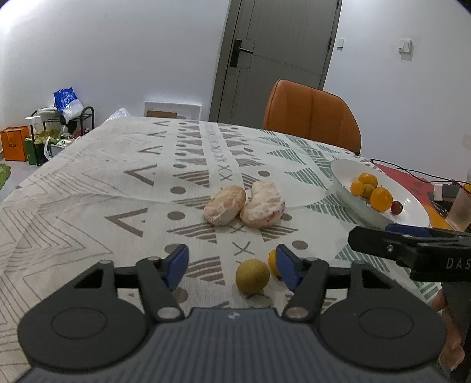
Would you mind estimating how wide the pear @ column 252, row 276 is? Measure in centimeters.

2.6 cm

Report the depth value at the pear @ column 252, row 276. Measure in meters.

0.154 m

